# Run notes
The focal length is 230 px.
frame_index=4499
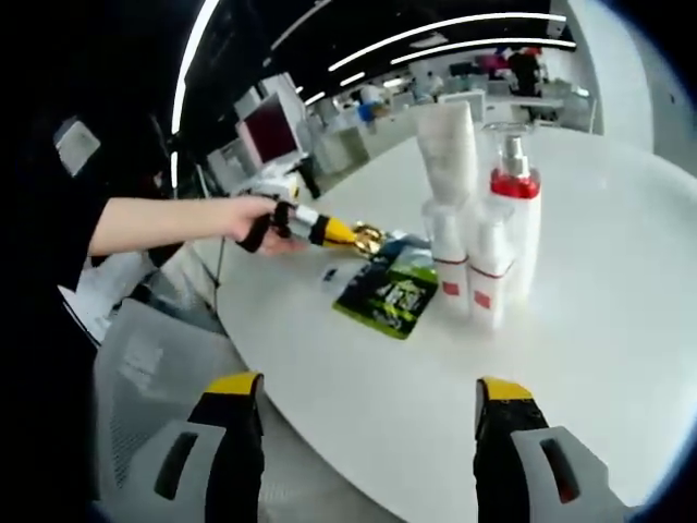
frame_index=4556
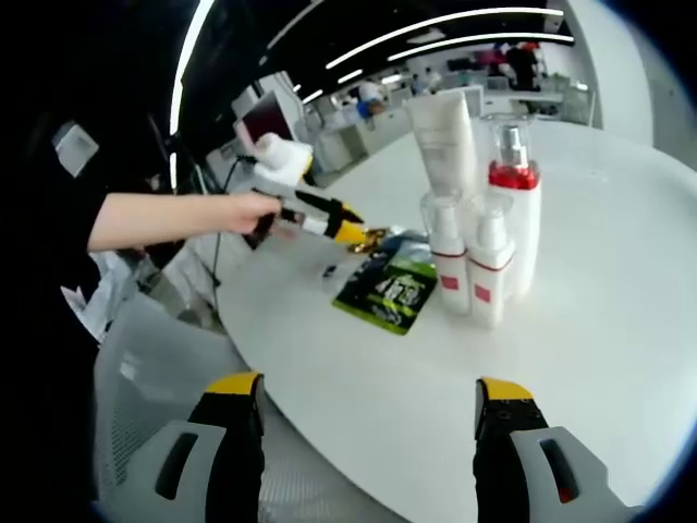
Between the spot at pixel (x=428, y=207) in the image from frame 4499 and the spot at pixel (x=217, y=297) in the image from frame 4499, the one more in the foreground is the spot at pixel (x=428, y=207) in the image from frame 4499.
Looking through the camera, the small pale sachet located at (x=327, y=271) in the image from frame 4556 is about 34.8 centimetres away.
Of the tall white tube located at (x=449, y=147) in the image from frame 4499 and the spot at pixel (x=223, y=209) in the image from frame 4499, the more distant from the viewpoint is the spot at pixel (x=223, y=209) in the image from frame 4499.
